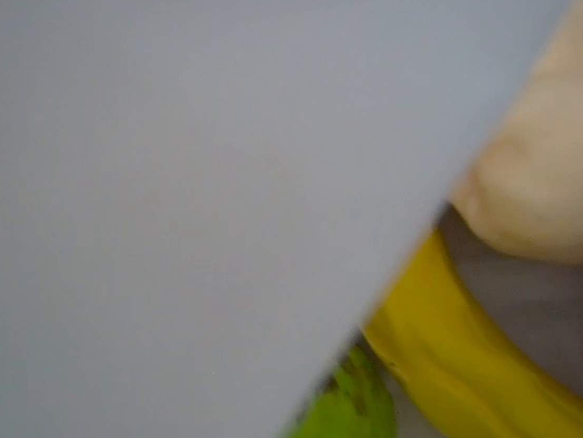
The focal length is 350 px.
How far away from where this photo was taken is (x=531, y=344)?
0.104 m

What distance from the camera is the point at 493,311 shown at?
0.110 m

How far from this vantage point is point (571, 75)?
0.231 ft

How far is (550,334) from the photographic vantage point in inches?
4.06

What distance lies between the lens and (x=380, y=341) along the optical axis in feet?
0.321

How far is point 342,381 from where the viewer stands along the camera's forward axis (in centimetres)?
8.3
